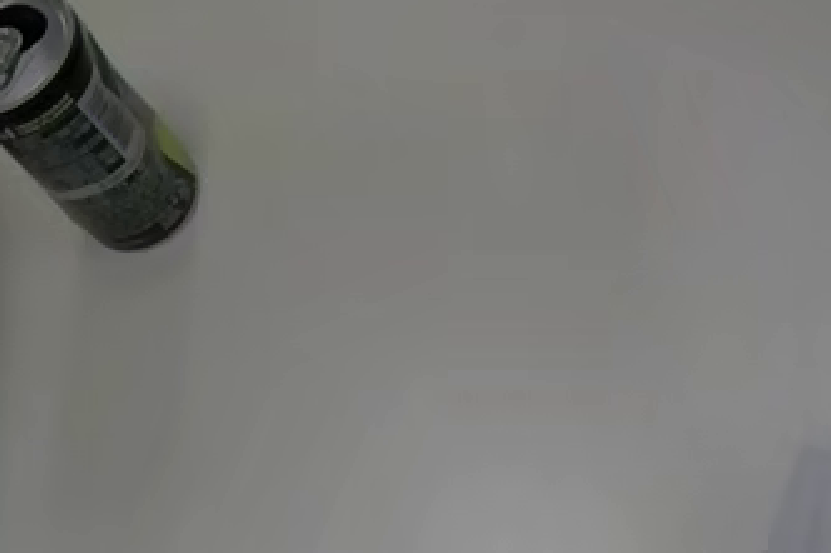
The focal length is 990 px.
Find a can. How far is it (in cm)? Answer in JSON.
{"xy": [26, 71], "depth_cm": 31.2}
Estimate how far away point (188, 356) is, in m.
0.39
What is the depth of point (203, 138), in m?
0.41
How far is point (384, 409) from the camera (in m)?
0.36
